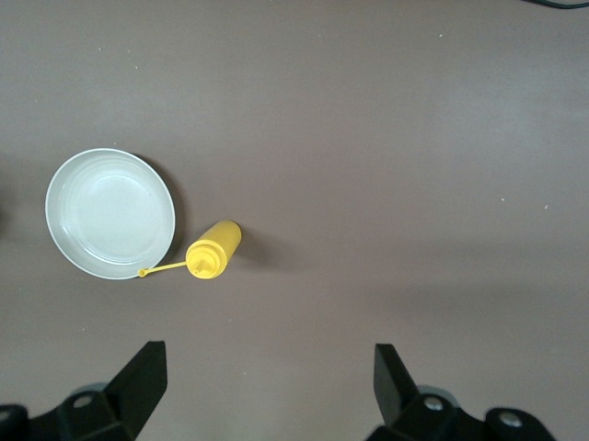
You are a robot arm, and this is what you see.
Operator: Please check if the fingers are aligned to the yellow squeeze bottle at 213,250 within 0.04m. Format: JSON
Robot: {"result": false}
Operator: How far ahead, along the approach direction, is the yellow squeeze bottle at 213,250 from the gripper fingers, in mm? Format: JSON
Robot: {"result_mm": 239}
